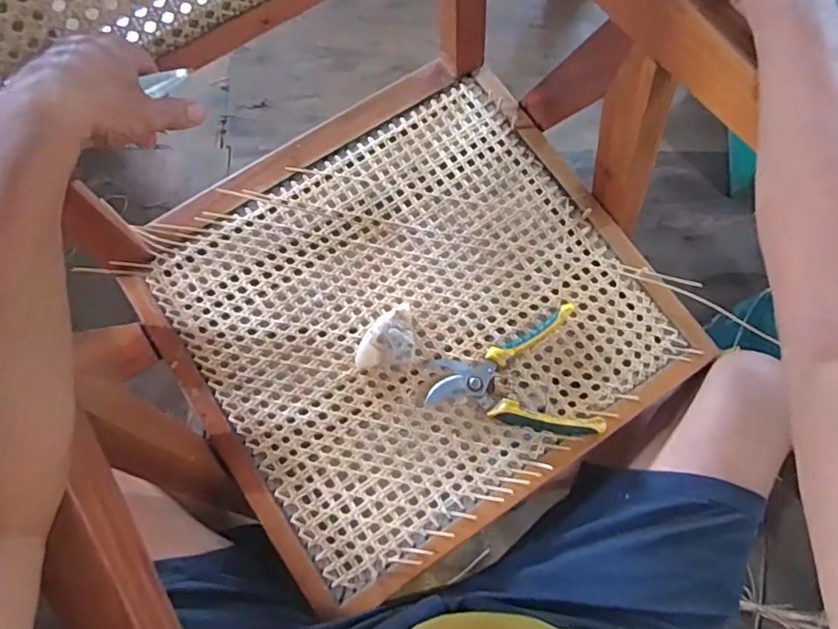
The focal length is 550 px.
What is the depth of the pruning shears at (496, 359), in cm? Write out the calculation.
Edges: (431, 363), (605, 428)
True span parallel to the image plane ≈ 19.9 cm
Span in pixels = √((605 - 431)² + (428 - 363)²) = 186 px
Depth = focal length · true span / span in pixels = 550 · 19.9 / 186 = 58.8 cm
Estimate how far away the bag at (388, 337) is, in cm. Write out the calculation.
Edges: (399, 305), (398, 365)
True span parallel to the image plane ≈ 6.5 cm
Span in pixels = √((399 - 398)² + (365 - 305)²) = 60 px
Depth = focal length · true span / span in pixels = 550 · 6.5 / 60 = 59.6 cm
